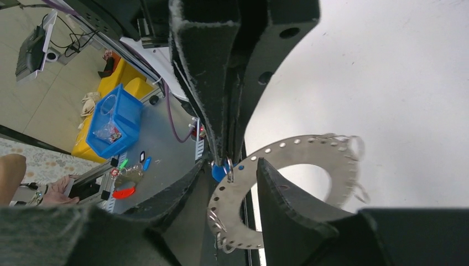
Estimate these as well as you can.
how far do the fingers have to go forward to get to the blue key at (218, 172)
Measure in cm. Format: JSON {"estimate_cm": 1.1}
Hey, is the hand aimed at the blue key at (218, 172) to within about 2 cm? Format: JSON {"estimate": false}
